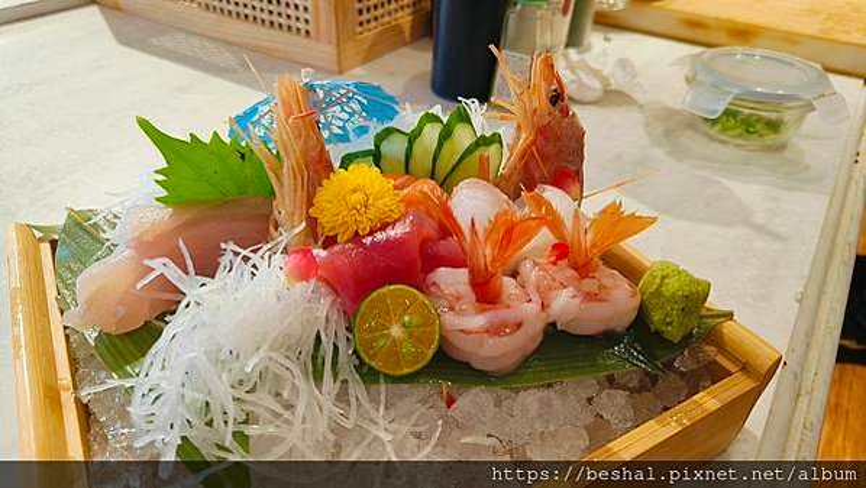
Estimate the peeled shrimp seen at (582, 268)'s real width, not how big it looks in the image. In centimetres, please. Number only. 4.3
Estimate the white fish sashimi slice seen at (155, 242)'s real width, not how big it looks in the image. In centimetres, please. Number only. 3.5
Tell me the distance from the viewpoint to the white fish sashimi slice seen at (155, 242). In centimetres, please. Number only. 39.8
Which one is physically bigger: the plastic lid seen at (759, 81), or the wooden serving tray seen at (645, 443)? wooden serving tray
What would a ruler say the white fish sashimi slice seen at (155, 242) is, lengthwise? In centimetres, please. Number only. 8.3
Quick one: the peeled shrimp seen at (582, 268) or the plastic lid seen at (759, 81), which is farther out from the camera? plastic lid
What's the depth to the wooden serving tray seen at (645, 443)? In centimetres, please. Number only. 36.2
